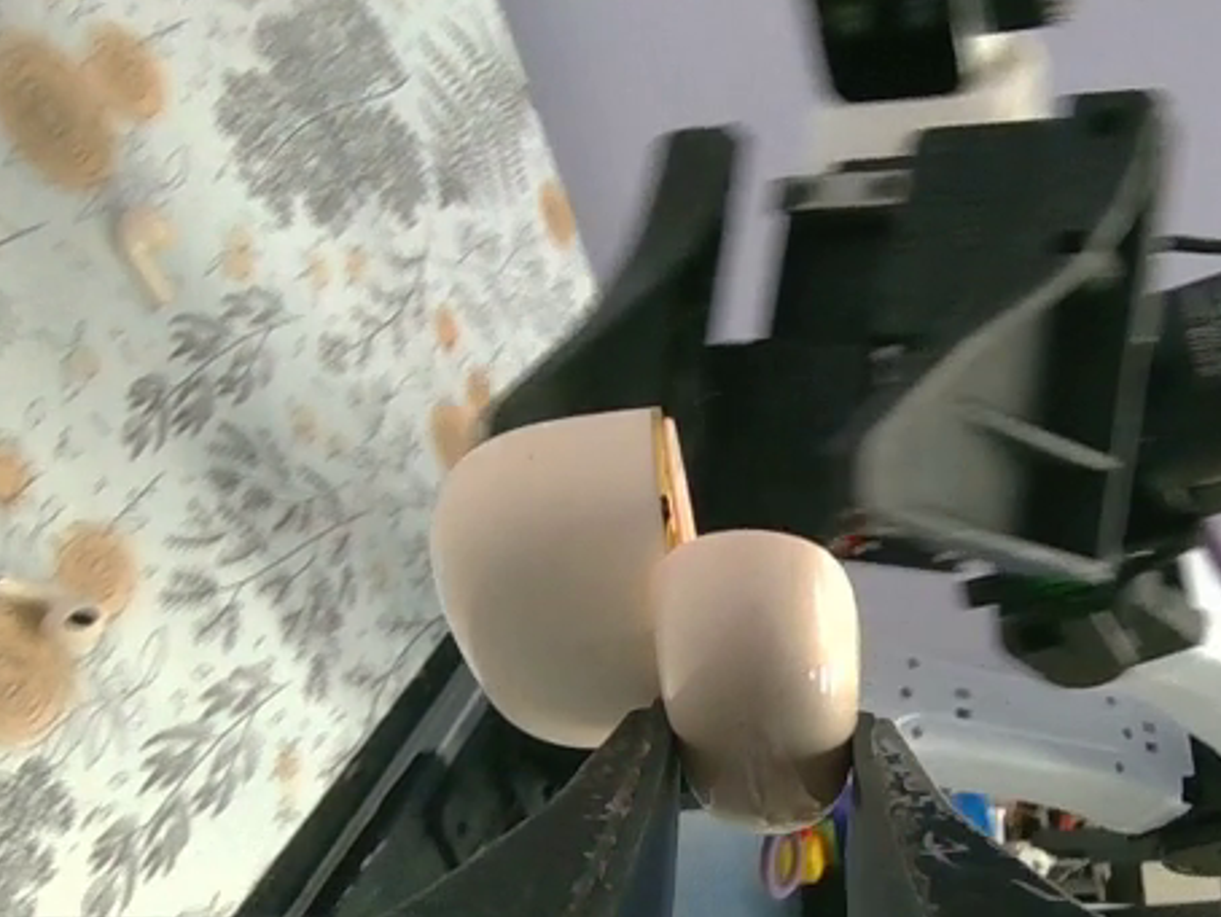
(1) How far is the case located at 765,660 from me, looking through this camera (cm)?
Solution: about 12.4 centimetres
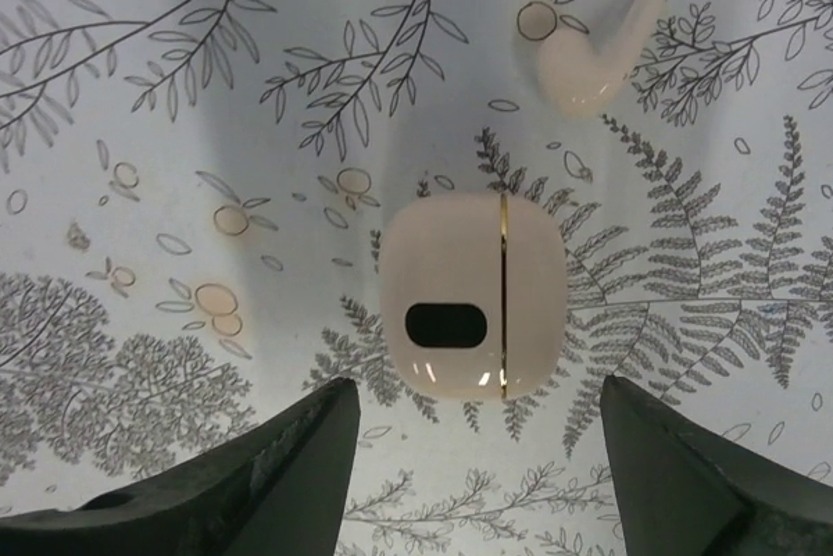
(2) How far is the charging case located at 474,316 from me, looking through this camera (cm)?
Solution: about 13.7 centimetres
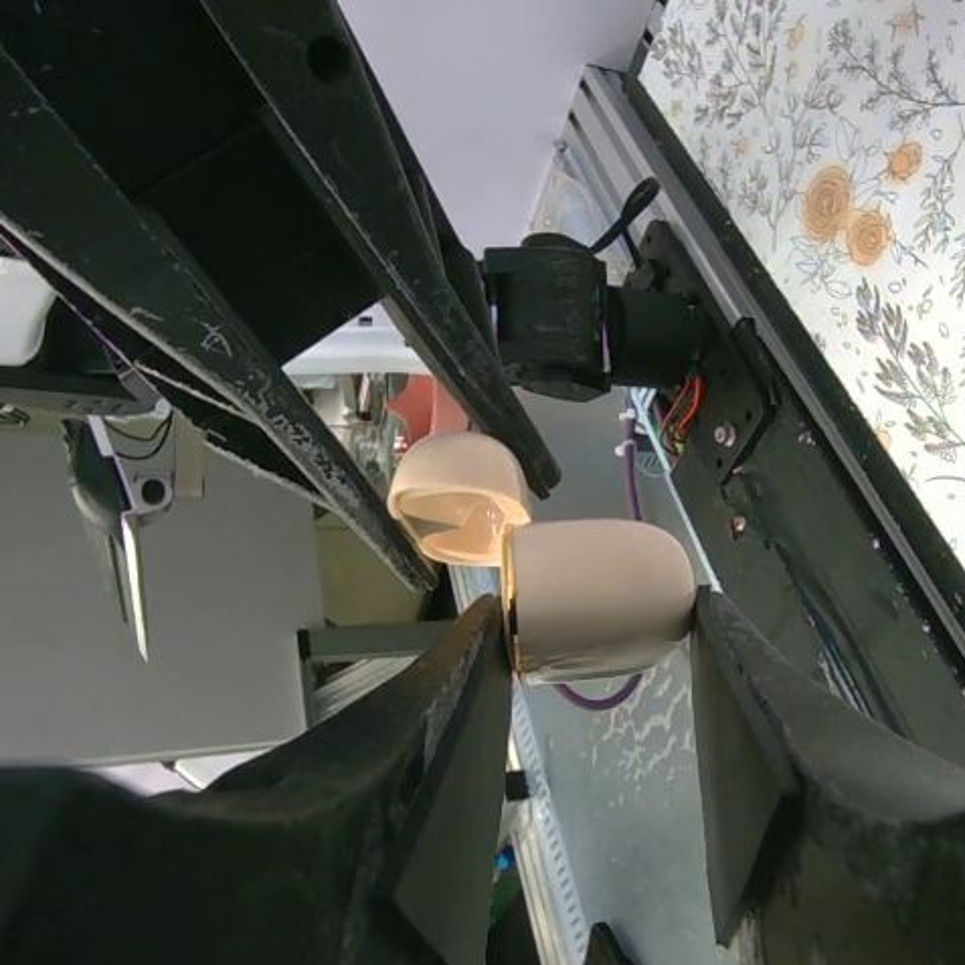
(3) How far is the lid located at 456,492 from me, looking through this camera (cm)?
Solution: about 14.4 centimetres
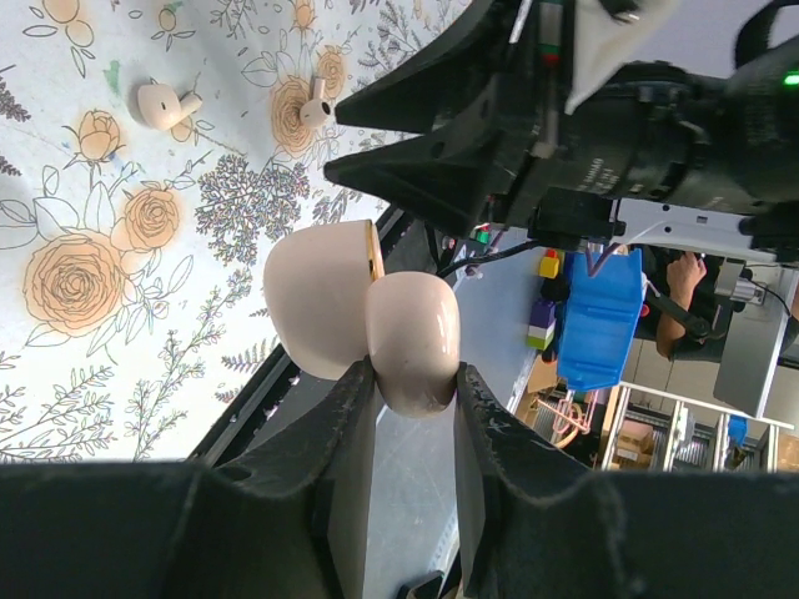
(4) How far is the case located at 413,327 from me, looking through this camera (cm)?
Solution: about 11.8 centimetres
